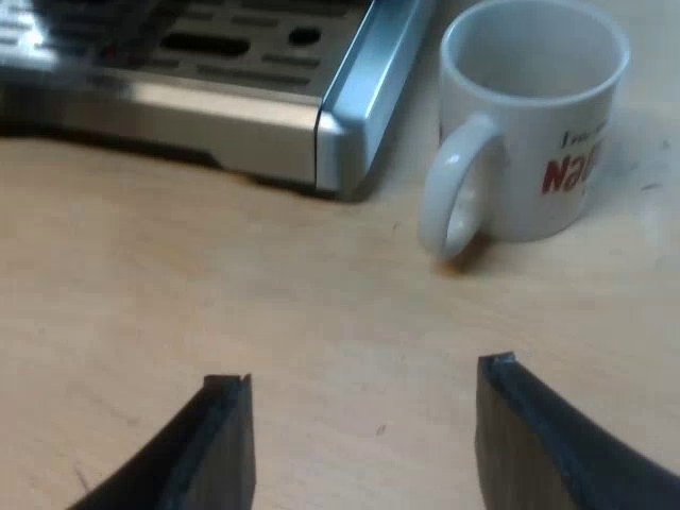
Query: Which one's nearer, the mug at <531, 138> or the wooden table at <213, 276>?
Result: The mug.
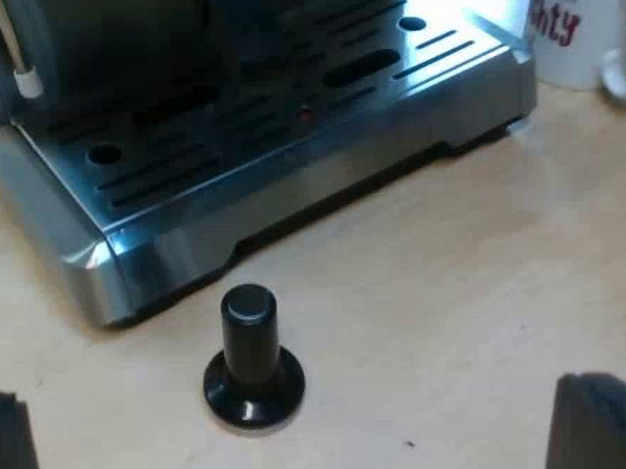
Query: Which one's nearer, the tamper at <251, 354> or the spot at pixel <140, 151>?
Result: The tamper at <251, 354>.
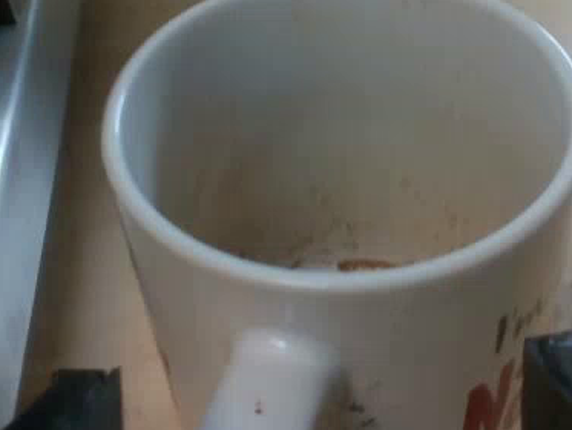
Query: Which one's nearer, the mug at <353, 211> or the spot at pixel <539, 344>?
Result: The spot at pixel <539, 344>.
